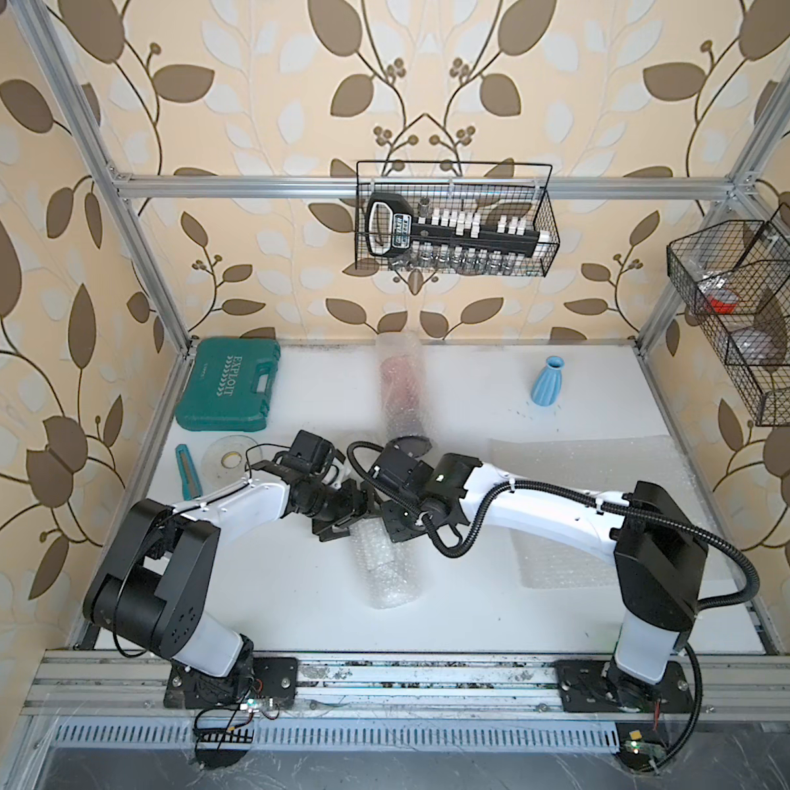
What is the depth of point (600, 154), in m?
0.90
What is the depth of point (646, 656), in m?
0.59
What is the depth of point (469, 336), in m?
1.25
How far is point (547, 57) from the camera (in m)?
0.78
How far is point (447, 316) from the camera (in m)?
1.21
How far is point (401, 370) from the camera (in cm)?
104.9
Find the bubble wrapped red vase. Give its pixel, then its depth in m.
(402, 362), 1.059 m
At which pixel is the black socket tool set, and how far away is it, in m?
(442, 238), 0.862 m
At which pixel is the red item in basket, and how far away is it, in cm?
(714, 305), 82.9 cm
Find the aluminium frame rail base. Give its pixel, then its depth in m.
(355, 721), 0.726 m
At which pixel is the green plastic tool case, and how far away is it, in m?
(228, 384), 1.083 m
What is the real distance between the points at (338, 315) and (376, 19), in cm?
61.0
